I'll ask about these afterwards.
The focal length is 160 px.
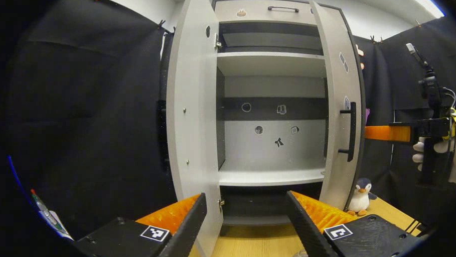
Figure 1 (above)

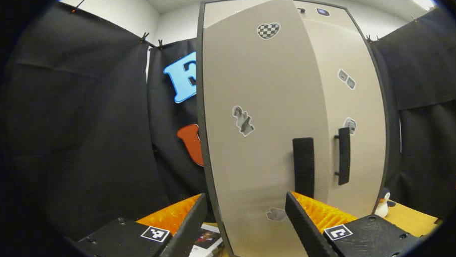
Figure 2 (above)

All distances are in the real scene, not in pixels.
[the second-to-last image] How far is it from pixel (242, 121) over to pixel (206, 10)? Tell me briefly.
Straight line: 51.9 centimetres.
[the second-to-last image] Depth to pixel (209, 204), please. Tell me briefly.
That's 36.0 centimetres.
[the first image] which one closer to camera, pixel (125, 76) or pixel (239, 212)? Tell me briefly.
I'd say pixel (239, 212).
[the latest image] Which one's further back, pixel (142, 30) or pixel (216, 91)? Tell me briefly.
Pixel (142, 30) is the farther one.
